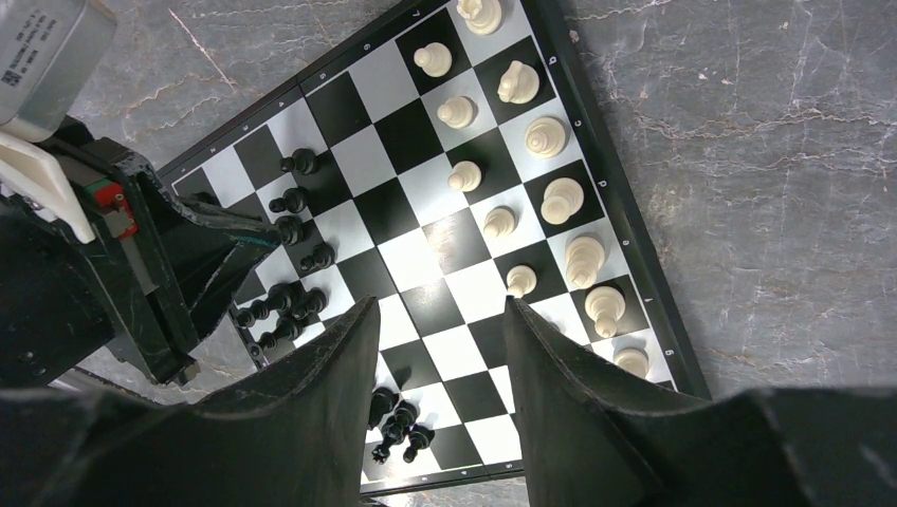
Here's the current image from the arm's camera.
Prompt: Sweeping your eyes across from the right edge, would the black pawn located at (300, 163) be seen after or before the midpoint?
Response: after

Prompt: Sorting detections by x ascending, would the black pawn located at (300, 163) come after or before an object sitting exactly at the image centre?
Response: before

